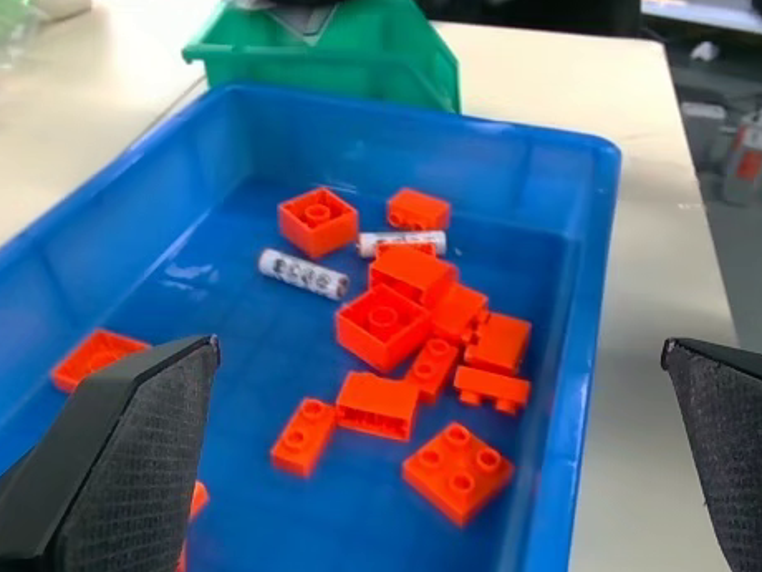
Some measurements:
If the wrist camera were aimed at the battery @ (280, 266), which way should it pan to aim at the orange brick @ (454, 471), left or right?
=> right
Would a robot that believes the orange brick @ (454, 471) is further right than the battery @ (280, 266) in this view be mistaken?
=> no
